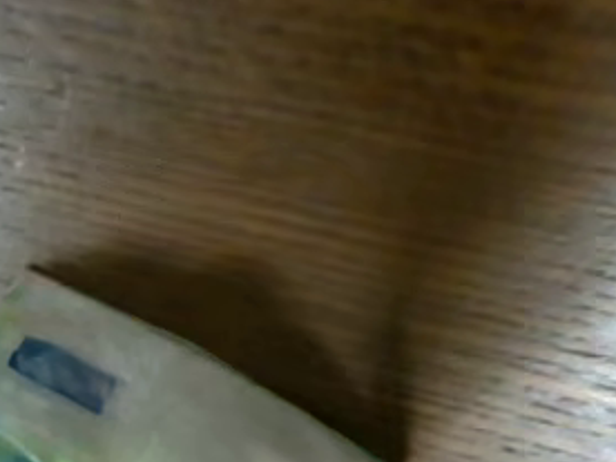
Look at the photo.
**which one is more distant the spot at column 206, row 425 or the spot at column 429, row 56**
Of the spot at column 206, row 425 and the spot at column 429, row 56, the more remote from the camera is the spot at column 206, row 425.

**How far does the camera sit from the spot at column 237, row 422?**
The camera sees the spot at column 237, row 422 at a depth of 0.085 metres.

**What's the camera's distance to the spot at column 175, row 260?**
In camera coordinates, the spot at column 175, row 260 has a depth of 0.082 metres.

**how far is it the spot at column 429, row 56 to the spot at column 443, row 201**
From the spot at column 429, row 56 to the spot at column 443, row 201 it is 0.014 metres.

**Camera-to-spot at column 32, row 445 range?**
Judging by eye, the spot at column 32, row 445 is 0.080 metres from the camera.

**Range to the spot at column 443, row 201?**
Looking through the camera, the spot at column 443, row 201 is about 0.070 metres away.

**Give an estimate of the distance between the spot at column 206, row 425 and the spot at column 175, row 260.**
Straight-line distance, the spot at column 206, row 425 to the spot at column 175, row 260: 0.020 metres.

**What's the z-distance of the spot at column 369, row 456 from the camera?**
The spot at column 369, row 456 has a depth from the camera of 0.090 metres.

